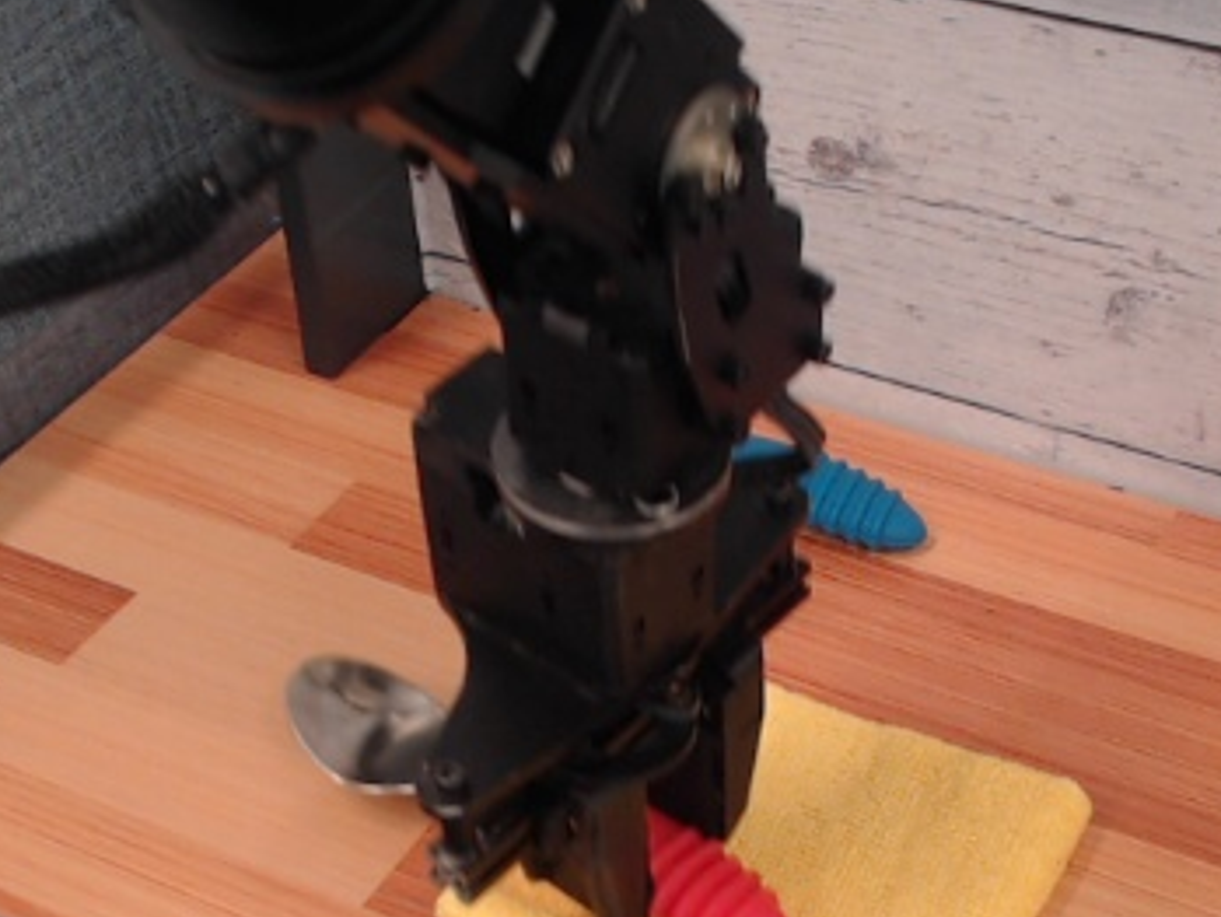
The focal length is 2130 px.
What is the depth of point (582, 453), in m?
0.347
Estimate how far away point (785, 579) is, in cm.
42.7
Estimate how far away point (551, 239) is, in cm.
33.9
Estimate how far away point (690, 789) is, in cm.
44.2
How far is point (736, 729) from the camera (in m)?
0.418
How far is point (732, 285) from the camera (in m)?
0.339
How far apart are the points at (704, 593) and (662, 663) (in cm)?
1.5
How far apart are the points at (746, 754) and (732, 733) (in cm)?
1.2
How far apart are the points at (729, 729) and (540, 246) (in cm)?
11.5
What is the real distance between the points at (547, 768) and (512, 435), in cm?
6.2
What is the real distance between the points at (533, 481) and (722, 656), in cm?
7.2
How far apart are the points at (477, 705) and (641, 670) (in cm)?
3.0
